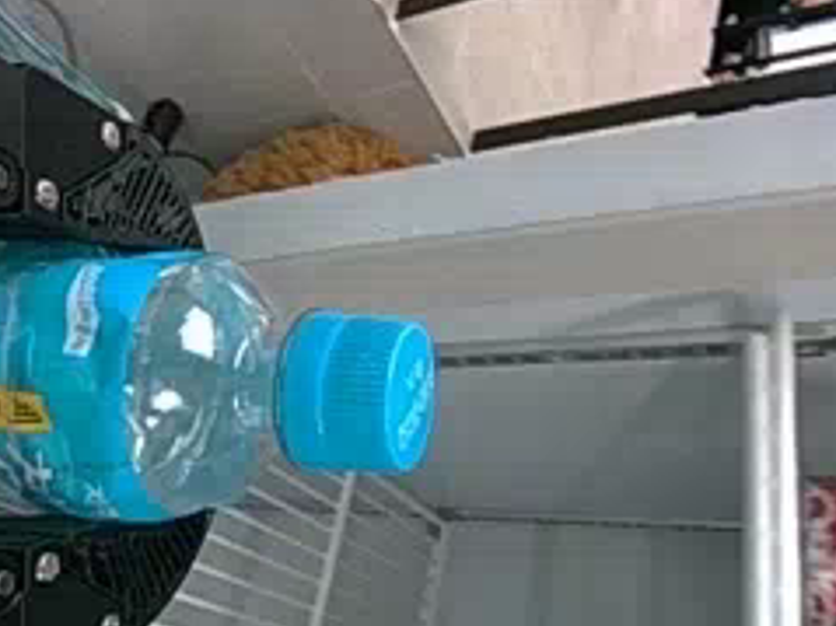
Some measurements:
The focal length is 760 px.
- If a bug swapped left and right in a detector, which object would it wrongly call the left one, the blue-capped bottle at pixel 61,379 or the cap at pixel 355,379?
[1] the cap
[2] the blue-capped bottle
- 1
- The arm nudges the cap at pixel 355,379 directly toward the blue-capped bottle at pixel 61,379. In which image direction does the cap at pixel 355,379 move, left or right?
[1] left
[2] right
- 1
